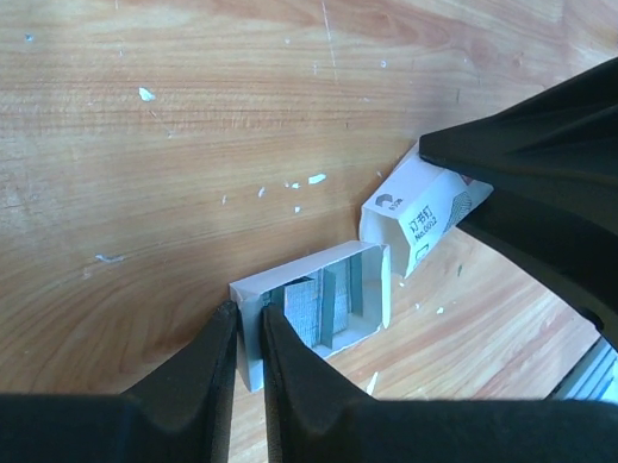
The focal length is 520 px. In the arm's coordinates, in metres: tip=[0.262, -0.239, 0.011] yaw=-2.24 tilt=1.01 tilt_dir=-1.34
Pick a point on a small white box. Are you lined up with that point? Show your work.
Small white box: pixel (428, 196)
Going straight down, the gripper lands at: (232, 306)
Error right in the picture ≈ 0.074 m
Error up in the picture ≈ 0.032 m
Picture right, in the arm's axes = (cos(yaw), sin(yaw)) = (cos(-2.24), sin(-2.24)) = (-0.620, -0.784)
Picture up, in the arm's axes = (-sin(yaw), cos(yaw)) = (0.784, -0.620)
Move = error right · picture right + error up · picture up = 0.074 · (-0.620, -0.784) + 0.032 · (0.784, -0.620) = (-0.021, -0.078) m
Goal = tip + move = (0.262, -0.239) + (-0.021, -0.078) = (0.241, -0.317) m
Length of the move = √((-0.021)² + (-0.078)²) = 0.081 m
Lined up (within 0.02 m)? 0.081 ≥ 0.02, so no
